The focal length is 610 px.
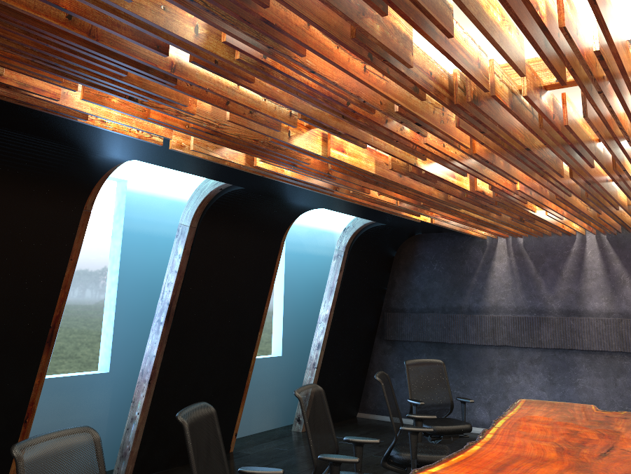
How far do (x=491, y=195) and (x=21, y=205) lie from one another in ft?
14.1

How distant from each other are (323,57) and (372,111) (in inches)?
33.9

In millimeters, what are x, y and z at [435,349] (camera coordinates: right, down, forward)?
(1949, 1803, 10296)

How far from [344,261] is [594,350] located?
3776mm

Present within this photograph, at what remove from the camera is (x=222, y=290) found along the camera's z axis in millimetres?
7398

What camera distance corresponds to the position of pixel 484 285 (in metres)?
9.93

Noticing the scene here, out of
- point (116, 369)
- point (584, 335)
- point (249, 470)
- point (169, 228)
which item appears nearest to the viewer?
point (249, 470)

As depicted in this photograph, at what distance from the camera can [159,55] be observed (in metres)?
2.83

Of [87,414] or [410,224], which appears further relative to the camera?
[410,224]

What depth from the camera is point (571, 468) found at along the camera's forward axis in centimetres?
431

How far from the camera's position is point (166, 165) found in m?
5.48

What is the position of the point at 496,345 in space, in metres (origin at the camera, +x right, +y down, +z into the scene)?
(2.78, 1.64, 9.74)

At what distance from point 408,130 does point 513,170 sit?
4.89 feet

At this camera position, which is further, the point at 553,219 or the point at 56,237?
the point at 553,219

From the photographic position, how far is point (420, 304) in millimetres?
10507

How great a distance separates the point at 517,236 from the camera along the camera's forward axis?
9354 mm

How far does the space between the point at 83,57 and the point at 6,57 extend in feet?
1.15

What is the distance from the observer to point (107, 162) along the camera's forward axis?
17.5ft

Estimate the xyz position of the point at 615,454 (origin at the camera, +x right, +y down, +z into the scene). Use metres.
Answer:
(2.21, 1.58, 4.75)

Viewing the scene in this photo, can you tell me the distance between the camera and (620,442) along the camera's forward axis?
5.17m

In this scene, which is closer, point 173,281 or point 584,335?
point 173,281

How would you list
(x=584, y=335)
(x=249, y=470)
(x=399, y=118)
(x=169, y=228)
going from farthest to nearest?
(x=584, y=335) → (x=169, y=228) → (x=249, y=470) → (x=399, y=118)

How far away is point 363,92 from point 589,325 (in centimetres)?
716
